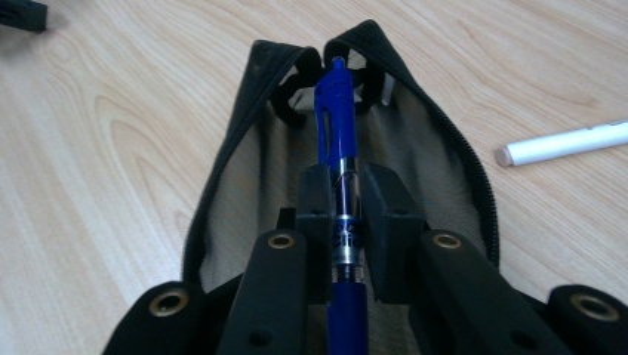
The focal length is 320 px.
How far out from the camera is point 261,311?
5.3cm

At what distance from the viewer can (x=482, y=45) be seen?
0.213 meters

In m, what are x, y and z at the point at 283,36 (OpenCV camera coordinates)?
(-0.022, -0.103, 0.235)

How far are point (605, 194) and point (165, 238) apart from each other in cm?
23.6

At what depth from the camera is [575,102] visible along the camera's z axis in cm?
18.8

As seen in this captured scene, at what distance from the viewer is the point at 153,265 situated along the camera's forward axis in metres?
0.174

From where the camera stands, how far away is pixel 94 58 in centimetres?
24.7

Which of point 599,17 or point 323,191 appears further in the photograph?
point 599,17

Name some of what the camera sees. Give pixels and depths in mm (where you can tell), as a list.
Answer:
- open pencil case (237, 170)
- blue pen (336, 126): 119 mm

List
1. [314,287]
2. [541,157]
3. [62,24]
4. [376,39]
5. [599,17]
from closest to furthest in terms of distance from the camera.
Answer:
[314,287] → [376,39] → [541,157] → [599,17] → [62,24]

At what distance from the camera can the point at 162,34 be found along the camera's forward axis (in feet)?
0.817

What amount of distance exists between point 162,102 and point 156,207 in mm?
77

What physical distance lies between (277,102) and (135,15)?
0.172 meters

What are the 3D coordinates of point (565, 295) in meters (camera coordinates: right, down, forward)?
(0.045, 0.021, 0.058)

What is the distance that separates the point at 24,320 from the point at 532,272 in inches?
10.26

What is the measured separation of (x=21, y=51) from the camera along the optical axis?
0.849ft

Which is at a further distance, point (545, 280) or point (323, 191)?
point (545, 280)

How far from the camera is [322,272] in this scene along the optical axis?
78mm
